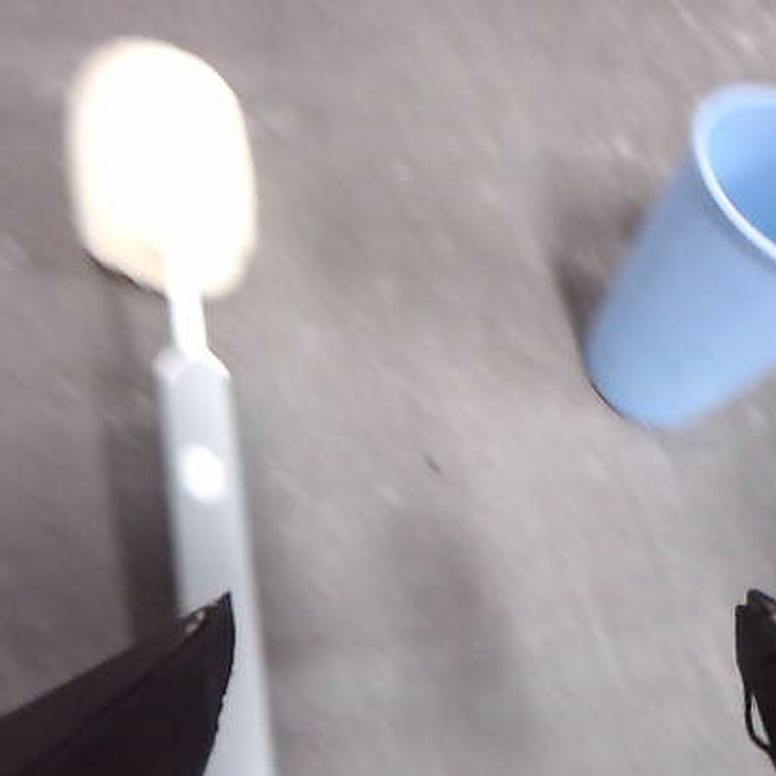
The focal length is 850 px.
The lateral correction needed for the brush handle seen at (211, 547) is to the left.
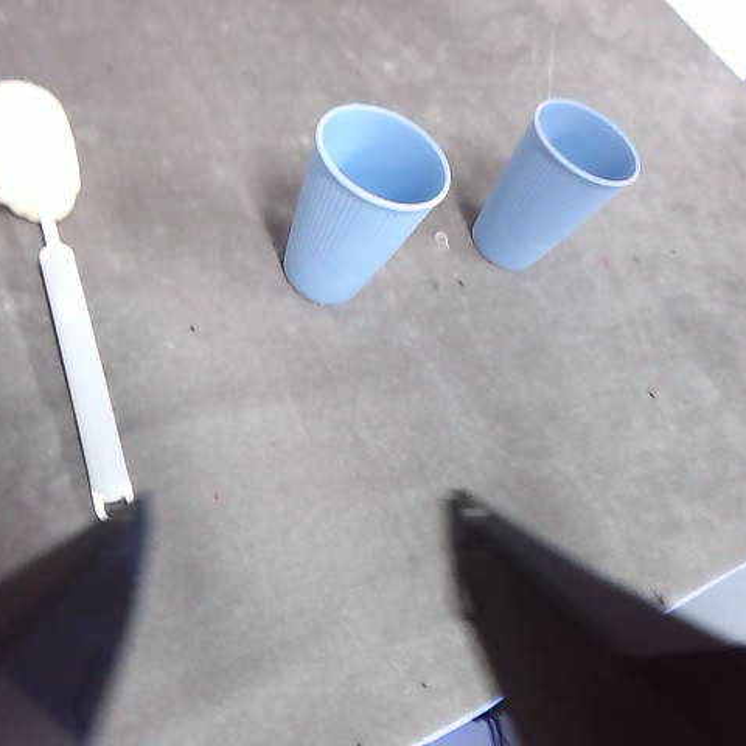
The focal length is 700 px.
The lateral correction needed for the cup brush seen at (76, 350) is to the left.
